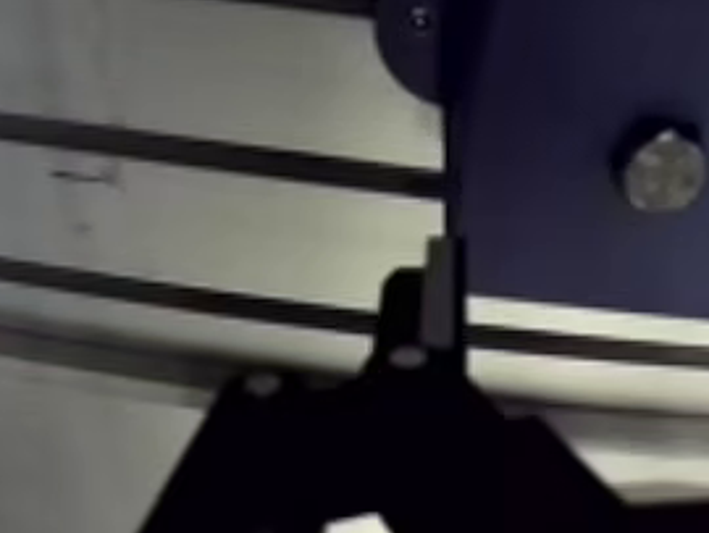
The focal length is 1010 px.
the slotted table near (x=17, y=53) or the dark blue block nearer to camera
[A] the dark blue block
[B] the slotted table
[A]
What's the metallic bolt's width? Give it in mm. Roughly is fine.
17 millimetres
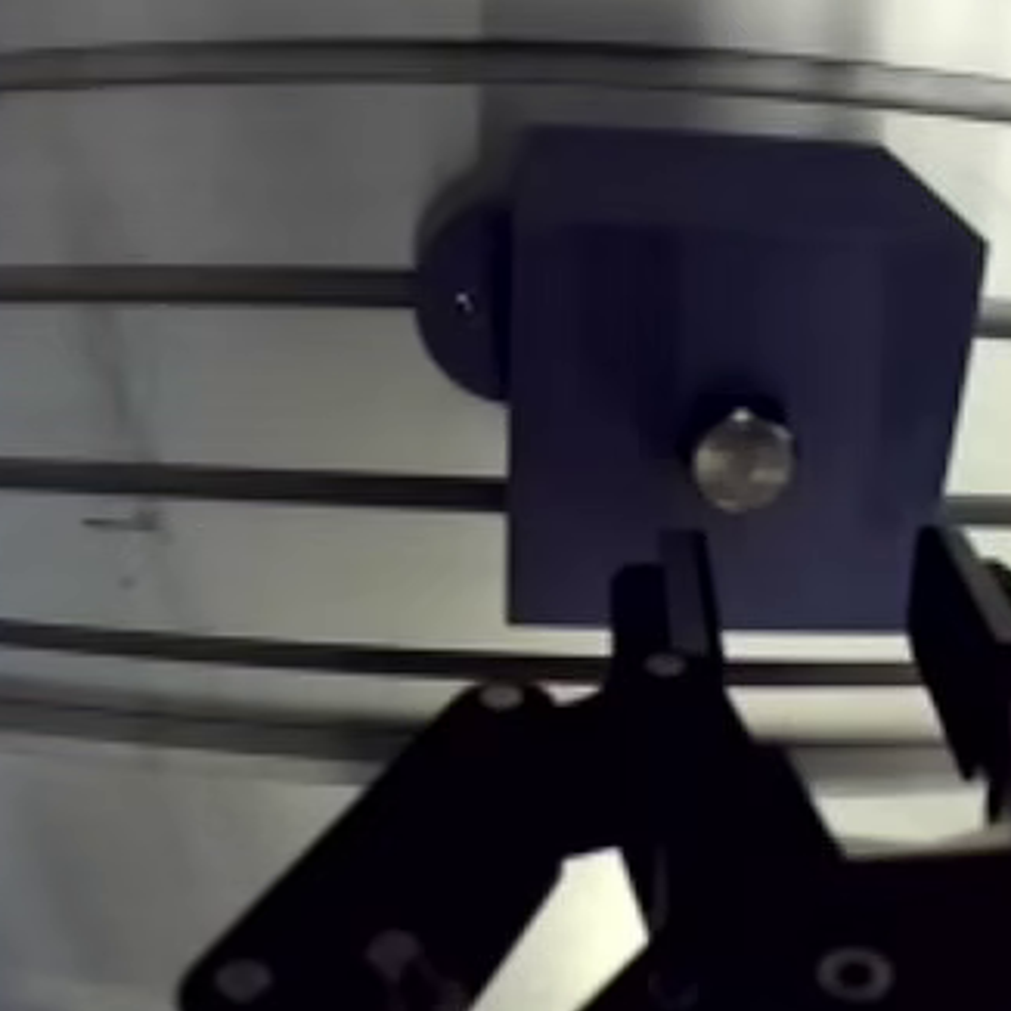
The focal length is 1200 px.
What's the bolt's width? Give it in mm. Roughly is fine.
17 millimetres
